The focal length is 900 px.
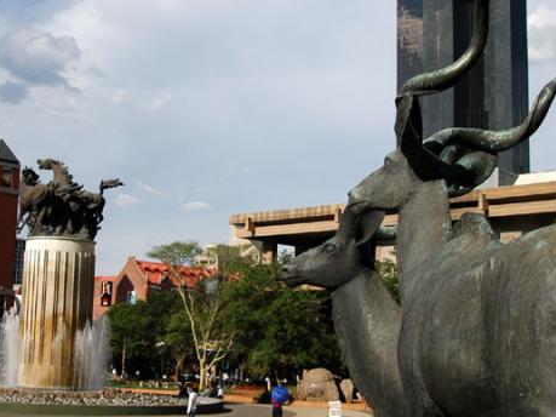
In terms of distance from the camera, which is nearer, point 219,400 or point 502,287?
point 502,287

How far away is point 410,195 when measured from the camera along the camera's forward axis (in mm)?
5232

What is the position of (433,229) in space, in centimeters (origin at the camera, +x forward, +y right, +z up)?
(509, 86, -12)

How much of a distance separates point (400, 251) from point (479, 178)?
69cm

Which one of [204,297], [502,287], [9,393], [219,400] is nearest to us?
[502,287]

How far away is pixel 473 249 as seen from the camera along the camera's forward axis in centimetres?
461

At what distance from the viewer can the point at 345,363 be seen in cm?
542

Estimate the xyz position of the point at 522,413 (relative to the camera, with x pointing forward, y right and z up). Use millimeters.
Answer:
(3584, 952, -800)

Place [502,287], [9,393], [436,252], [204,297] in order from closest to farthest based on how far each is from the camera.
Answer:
[502,287] → [436,252] → [9,393] → [204,297]

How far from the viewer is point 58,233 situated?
102 feet

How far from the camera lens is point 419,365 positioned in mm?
4449

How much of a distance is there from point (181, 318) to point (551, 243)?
2140 inches

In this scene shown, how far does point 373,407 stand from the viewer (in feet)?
17.1

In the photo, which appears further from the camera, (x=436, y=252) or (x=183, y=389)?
(x=183, y=389)

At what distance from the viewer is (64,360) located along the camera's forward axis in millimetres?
30611

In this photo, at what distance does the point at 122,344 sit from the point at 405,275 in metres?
66.9

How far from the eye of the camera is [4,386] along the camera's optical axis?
32.0 m

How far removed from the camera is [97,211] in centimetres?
3186

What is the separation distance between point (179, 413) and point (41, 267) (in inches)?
280

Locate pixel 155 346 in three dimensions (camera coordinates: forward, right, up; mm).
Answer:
(69922, -9526, -10706)

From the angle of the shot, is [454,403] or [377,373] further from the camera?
[377,373]

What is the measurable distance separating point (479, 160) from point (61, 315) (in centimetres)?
2657

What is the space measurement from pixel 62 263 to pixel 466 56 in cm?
2721
